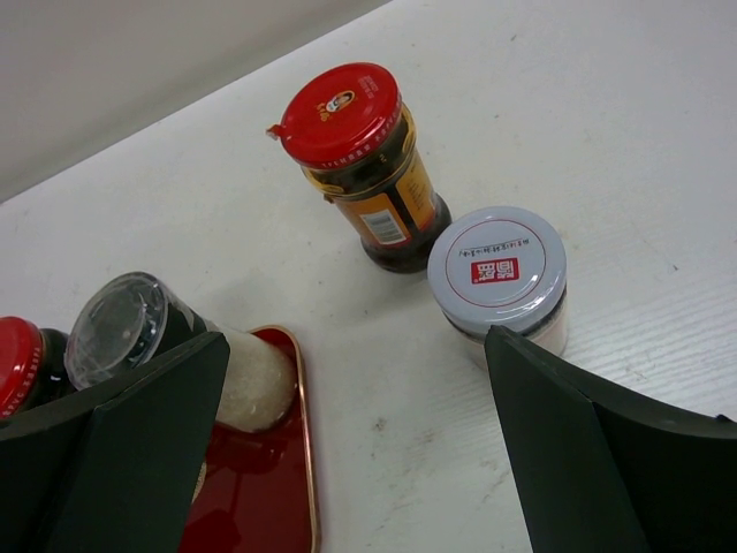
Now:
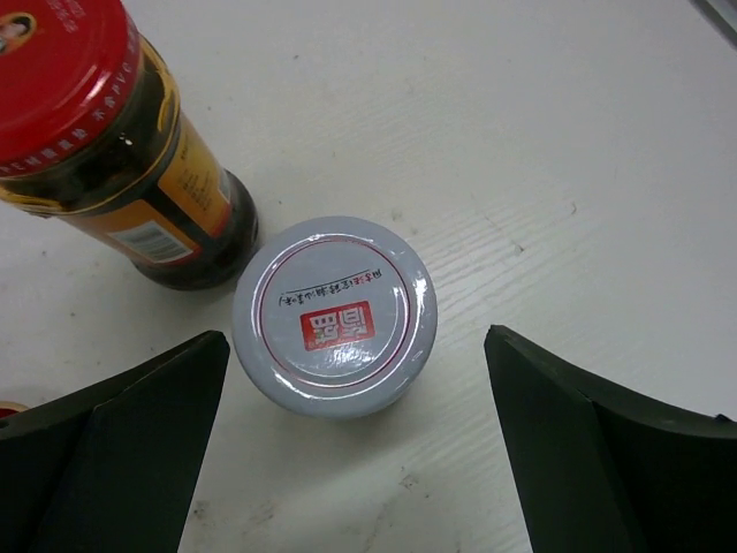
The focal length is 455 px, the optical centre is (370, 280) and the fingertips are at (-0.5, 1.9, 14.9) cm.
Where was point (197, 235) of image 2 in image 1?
[411, 226]
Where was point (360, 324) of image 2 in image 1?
[509, 271]
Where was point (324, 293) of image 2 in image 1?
[488, 251]
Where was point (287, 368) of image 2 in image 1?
[458, 292]
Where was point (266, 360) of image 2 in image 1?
[446, 287]
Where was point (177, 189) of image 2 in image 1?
[405, 190]
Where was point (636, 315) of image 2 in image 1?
out of view
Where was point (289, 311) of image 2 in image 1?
[465, 260]
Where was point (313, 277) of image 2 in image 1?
[483, 240]
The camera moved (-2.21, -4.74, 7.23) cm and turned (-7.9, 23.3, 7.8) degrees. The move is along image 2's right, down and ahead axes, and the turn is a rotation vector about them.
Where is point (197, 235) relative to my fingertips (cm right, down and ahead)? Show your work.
Match in image 1: (411, 226)
Lens distortion: small
Without the rotation = (411, 226) rotated by (7.9, -23.3, -7.8) degrees = (206, 163)
Shift in y = 163 − 235 = -72 px
Pixels from centre = 163 − 280 = -117 px
Depth = (focal length × move down − pixels from centre × move ahead) / shift = (455 × (-4.74) − (-117) × 7.23) / (-72) = (-2156.7 − (-845.91)) / (-72) = -1310.79 / (-72) = 18.2 cm
Right of the camera = (x − centre x) × depth / focal length = (197 − 370) × 18.2 / 455 = -6.9 cm
Down from the camera = (y − centre y) × depth / focal length = (235 − 280) × 18.2 / 455 = -1.8 cm
From the fingertips = (right, down, depth) − fingertips = (-6.9, -1.8, 18.2) − (-0.5, 1.9, 14.9) = (-6.4, -3.7, 3.3) cm
Between the fingers? no
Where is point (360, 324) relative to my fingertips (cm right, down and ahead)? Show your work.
Match in image 1: (509, 271)
Lens distortion: small
Without the rotation = (509, 271) rotated by (7.9, -23.3, -7.8) degrees = (314, 203)
Shift in y = 203 − 324 = -121 px
Pixels from centre = 203 − 280 = -77 px
Depth = (focal length × move down − pixels from centre × move ahead) / shift = (455 × (-4.74) − (-77) × 7.23) / (-121) = (-2156.7 − (-556.71)) / (-121) = -1599.99 / (-121) = 13.2 cm
Right of the camera = (x − centre x) × depth / focal length = (360 − 370) × 13.2 / 455 = -0.3 cm
Down from the camera = (y − centre y) × depth / focal length = (324 − 280) × 13.2 / 455 = 1.3 cm
From the fingertips = (right, down, depth) − fingertips = (-0.3, 1.3, 13.2) − (-0.5, 1.9, 14.9) = (0.2, -0.6, -1.7) cm
Between the fingers? maybe
